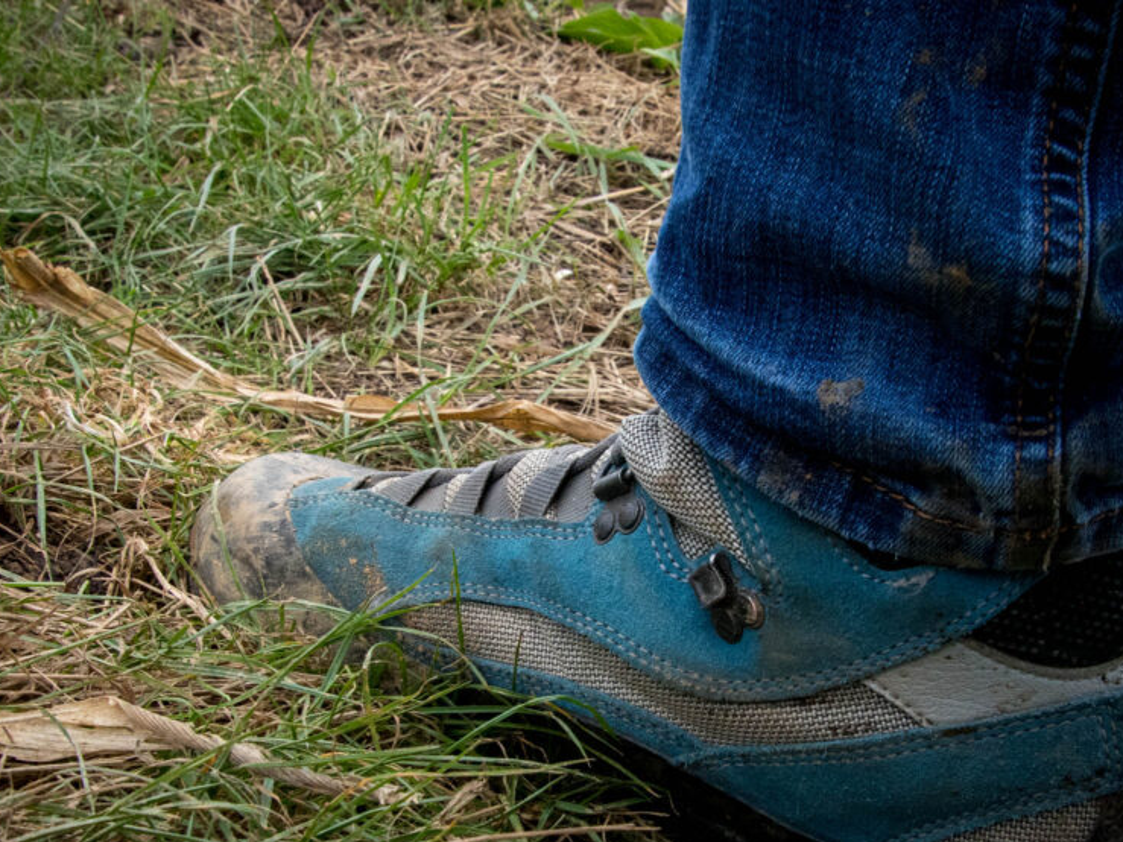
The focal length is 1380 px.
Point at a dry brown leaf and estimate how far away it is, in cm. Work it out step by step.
Location: (216, 380)
Edges: (9, 281), (613, 432)
Span in pixels = √((613 - 9)² + (432 - 281)²) = 623 px
True span ≈ 27.4 cm
Depth = focal length · true span / span in pixels = 1380 · 27.4 / 623 = 60.7 cm
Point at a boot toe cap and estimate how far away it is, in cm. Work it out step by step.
Location: (259, 532)
Edges: (225, 602), (297, 453)
Span in pixels = √((297 - 225)² + (602 - 453)²) = 165 px
True span ≈ 5.7 cm
Depth = focal length · true span / span in pixels = 1380 · 5.7 / 165 = 47.7 cm
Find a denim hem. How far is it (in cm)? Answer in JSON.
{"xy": [903, 508], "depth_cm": 32.6}
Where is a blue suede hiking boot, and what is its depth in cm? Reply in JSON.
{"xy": [807, 686], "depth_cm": 35.7}
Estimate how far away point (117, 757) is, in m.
0.365
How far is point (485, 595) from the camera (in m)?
0.422
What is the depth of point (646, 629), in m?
0.381
